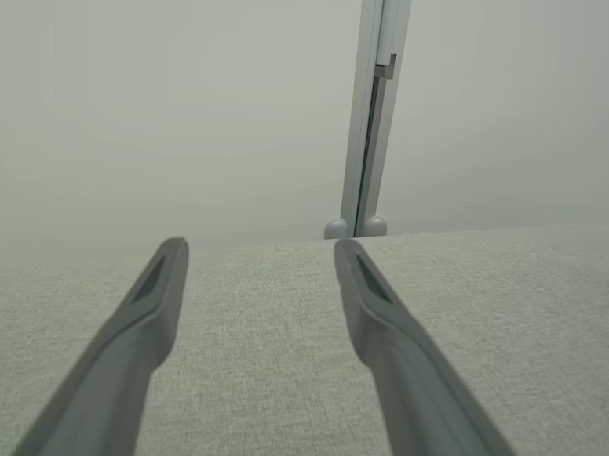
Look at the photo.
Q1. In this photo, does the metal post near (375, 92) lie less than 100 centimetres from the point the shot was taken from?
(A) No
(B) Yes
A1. (B) Yes

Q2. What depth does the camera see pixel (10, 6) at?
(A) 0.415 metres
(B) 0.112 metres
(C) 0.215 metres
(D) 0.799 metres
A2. (A) 0.415 metres

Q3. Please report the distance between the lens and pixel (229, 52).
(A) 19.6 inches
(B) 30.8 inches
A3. (A) 19.6 inches

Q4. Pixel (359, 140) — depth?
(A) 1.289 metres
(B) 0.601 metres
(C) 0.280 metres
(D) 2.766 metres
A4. (B) 0.601 metres

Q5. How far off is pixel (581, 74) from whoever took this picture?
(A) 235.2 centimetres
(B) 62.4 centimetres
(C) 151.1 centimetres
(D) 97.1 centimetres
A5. (B) 62.4 centimetres

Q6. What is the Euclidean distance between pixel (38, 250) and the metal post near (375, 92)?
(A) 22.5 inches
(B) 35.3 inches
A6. (A) 22.5 inches

